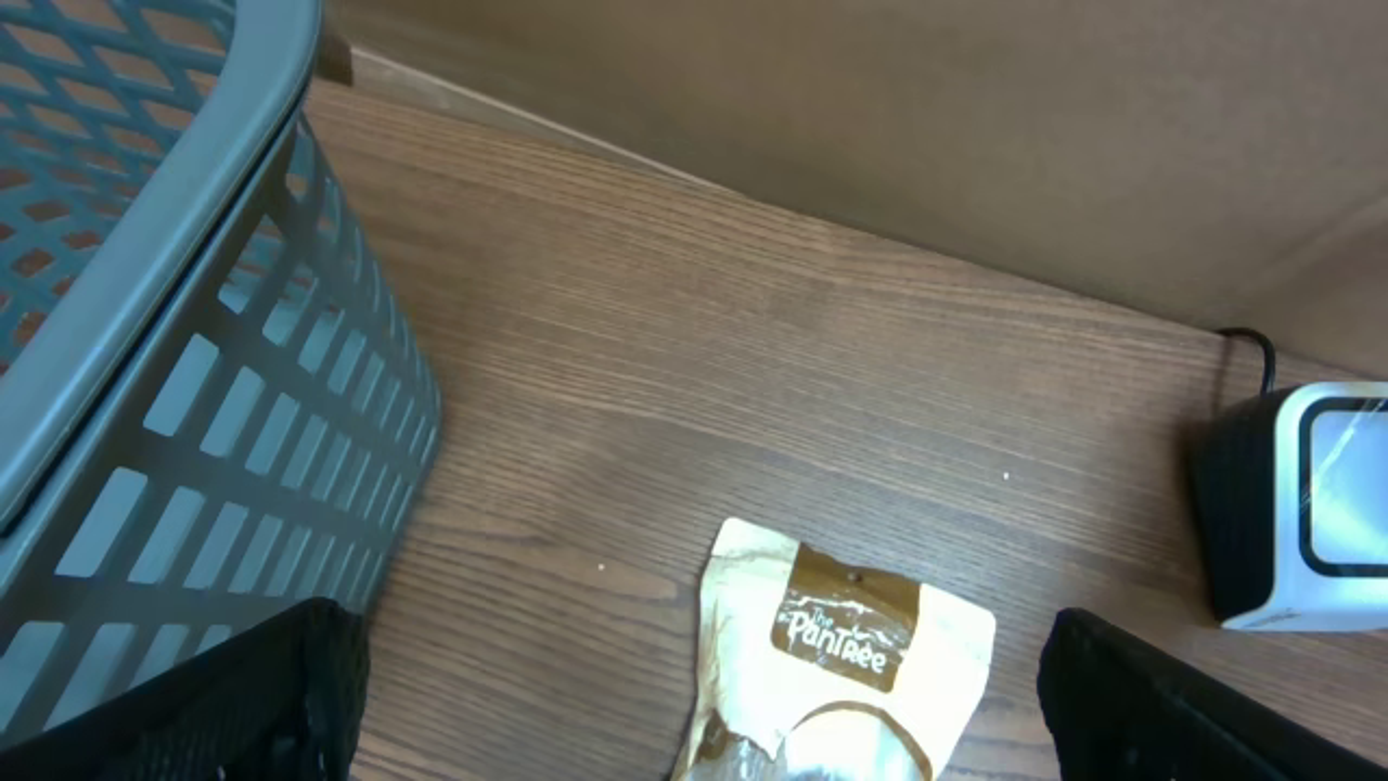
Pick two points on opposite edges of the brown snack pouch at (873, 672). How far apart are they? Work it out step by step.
True span ≈ 14.8 cm
Edges: (699, 647), (982, 688)
Span in the image = √((982 - 699)² + (688 - 647)²) = 286 px
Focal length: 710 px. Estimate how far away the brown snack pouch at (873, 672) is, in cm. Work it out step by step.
Distance = focal length · true span / span in the image = 710 · 14.8 / 286 = 36.7 cm
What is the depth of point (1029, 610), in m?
0.39
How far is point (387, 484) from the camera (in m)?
0.33
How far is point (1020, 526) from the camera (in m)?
0.40
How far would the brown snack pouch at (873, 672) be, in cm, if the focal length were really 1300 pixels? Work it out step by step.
Distance = focal length · true span / span in the image = 1300 · 14.8 / 286 = 67.3 cm
